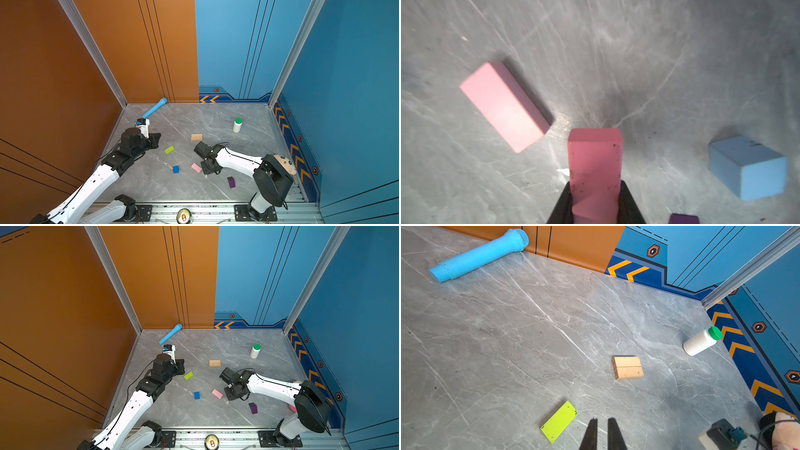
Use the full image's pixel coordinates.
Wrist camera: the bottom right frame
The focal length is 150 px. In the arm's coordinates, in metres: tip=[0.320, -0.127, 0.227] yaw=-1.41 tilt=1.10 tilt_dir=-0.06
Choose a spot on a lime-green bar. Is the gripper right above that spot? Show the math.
Lime-green bar: at (559, 421)
Spot straight below the gripper: (551, 441)
Offset right in the image ≈ 0.008 m
Offset up in the image ≈ 0.028 m
Image right, in the arm's axes = (cos(yaw), sin(yaw)) = (cos(-1.41), sin(-1.41)) = (0.160, -0.987)
Image up, in the arm's axes = (-sin(yaw), cos(yaw)) = (0.987, 0.160)
Move = offset right × image right + offset up × image up = 0.008 × (0.160, -0.987) + 0.028 × (0.987, 0.160) = (0.029, -0.003) m
New position = tip + move = (0.320, -0.127) + (0.029, -0.003) = (0.349, -0.130) m
Length of the move = √(0.029² + (-0.003)²) = 0.029 m
Lined up (within 0.02 m)? 0.029 ≥ 0.02, so no
